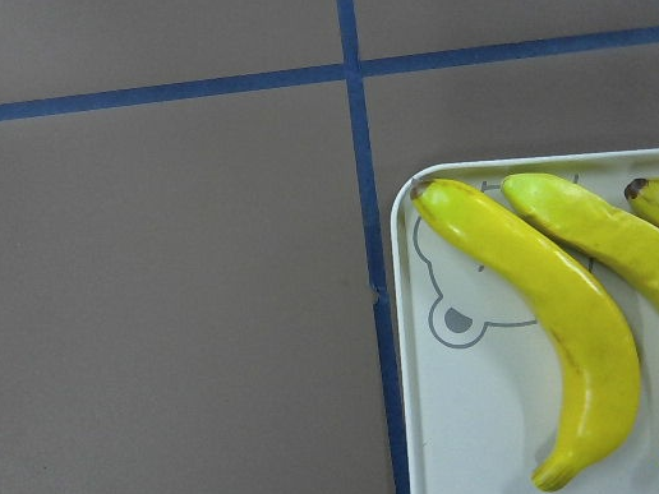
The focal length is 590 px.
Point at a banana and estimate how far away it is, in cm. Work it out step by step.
Position in the image: (581, 319)
Edge pixels: (492, 199), (603, 457)
Span in the image = sqrt((603 - 492)^2 + (457 - 199)^2) = 281 px
Physical span: about 15.8 cm
Depth = focal length * physical span / span in the image = 590 * 15.8 / 281 = 33.2 cm
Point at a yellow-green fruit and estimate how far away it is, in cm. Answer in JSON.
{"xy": [658, 199], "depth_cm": 33.0}
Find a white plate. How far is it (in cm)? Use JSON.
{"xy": [479, 364], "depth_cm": 35.7}
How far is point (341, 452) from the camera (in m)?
0.360
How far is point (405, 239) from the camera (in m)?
0.356
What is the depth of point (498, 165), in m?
0.349
